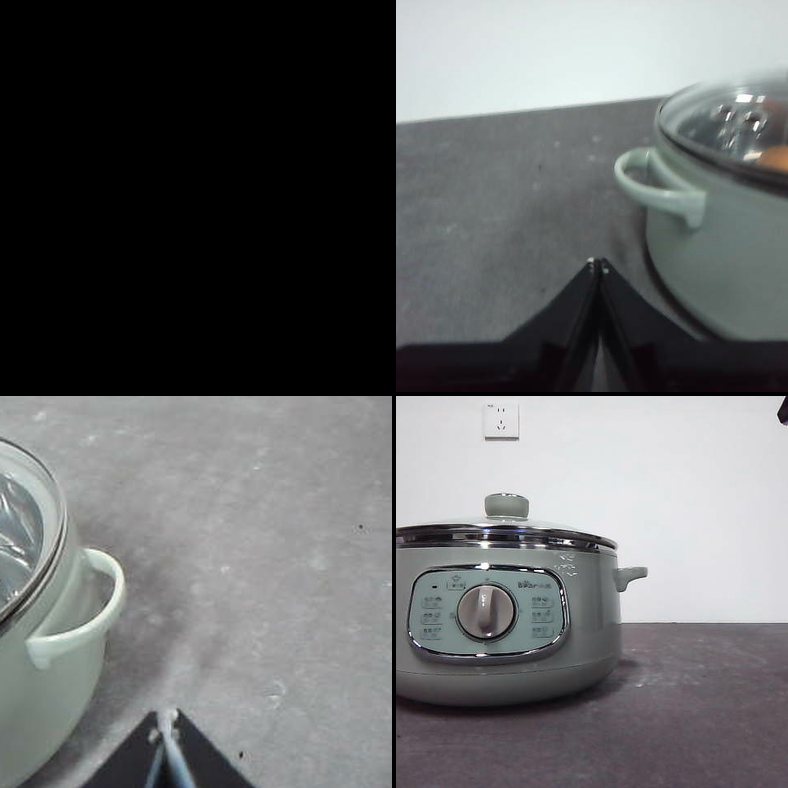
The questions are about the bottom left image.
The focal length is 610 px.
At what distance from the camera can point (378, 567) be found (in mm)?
487

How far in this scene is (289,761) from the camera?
378 mm

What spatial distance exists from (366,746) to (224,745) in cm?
8.7

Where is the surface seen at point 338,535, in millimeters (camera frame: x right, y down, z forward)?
(118, -47, 516)

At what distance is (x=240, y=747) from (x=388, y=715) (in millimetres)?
97

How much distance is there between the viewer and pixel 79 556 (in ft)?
1.117

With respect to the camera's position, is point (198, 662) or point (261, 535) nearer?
point (198, 662)

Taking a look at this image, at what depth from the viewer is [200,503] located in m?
0.556

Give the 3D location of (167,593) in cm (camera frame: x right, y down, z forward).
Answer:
(-2.3, 0.1, 48.2)

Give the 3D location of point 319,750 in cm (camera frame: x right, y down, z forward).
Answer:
(7.6, 9.9, 38.2)

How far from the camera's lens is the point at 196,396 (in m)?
0.684

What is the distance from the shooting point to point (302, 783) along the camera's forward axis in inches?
14.48

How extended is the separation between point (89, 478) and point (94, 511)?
0.052 m

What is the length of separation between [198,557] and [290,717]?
165 millimetres

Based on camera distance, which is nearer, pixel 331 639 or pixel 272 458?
pixel 331 639

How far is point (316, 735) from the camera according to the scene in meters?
0.389

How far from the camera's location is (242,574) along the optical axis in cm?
49.1

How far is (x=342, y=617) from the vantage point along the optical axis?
1.493 feet

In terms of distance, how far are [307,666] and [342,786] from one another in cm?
8.8

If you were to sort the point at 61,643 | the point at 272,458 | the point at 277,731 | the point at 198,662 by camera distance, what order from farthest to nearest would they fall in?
the point at 272,458
the point at 198,662
the point at 277,731
the point at 61,643

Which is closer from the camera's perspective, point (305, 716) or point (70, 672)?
point (70, 672)

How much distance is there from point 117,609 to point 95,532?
0.236 meters

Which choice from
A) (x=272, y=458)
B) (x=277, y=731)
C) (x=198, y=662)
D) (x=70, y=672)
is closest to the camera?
(x=70, y=672)
